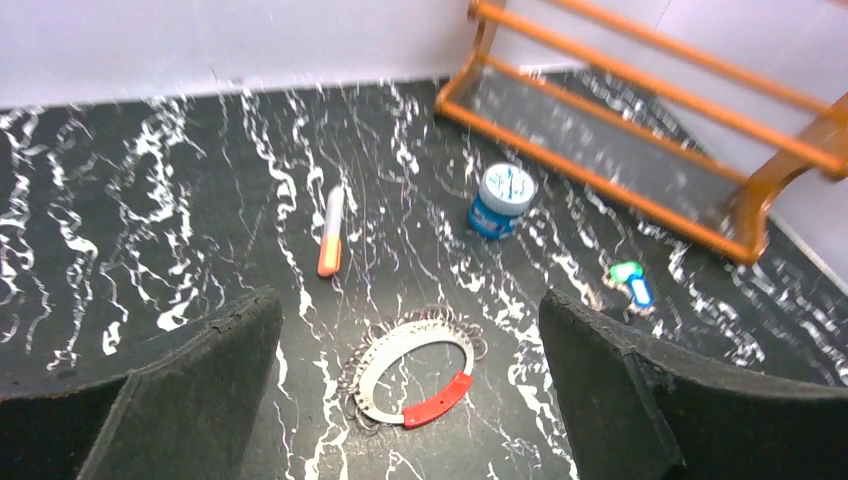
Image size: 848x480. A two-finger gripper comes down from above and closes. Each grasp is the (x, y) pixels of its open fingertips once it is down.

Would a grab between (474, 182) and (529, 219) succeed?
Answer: Yes

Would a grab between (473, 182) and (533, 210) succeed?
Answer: Yes

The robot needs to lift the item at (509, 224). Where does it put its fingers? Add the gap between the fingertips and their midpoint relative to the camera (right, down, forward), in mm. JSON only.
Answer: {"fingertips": [[470, 185], [532, 215]], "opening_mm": 83, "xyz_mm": [104, -53, 529]}

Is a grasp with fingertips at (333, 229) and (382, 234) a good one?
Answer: No

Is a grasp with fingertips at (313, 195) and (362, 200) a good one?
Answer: No

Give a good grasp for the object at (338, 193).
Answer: [[314, 230], [348, 234]]

